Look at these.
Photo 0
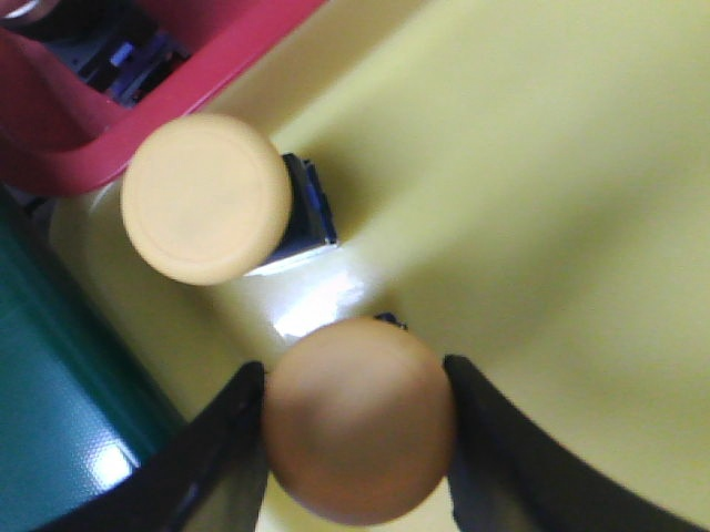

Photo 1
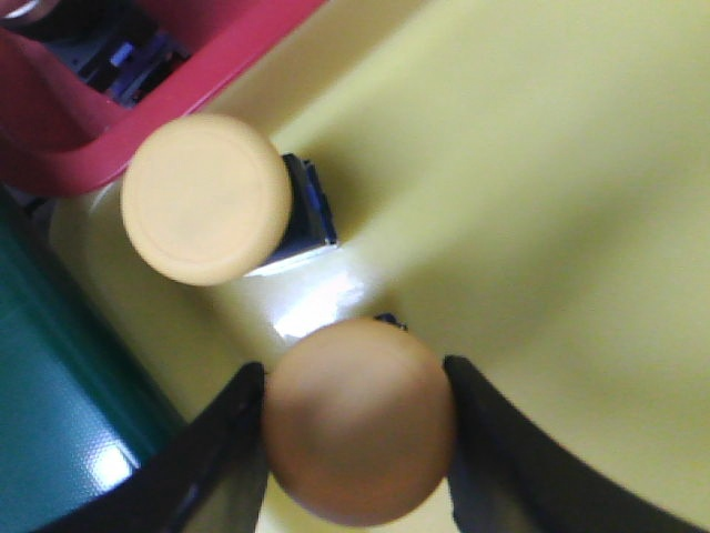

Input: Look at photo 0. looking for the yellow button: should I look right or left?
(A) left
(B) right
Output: A
